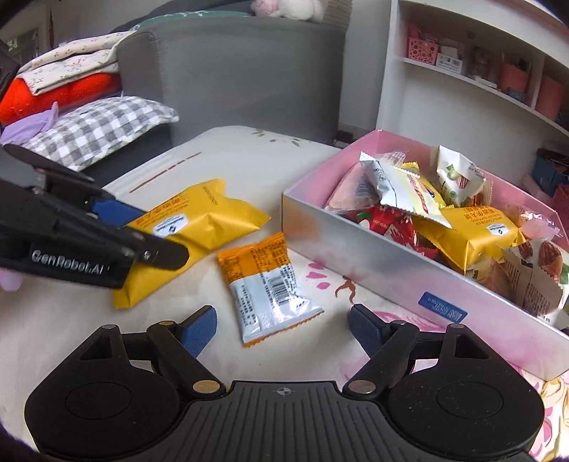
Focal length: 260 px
**Give the depth of the spot at (440, 330) relative to the camera. Answer in inches.**
Approximately 5.8 in.

**Need depth of the spot at (436, 138) from the camera. Answer in inches.**
Its depth is about 36.5 in.

**how far away is the pink box at (355, 248) from the camera in this shot
Answer in inches.**
It's roughly 6.3 in from the lens.

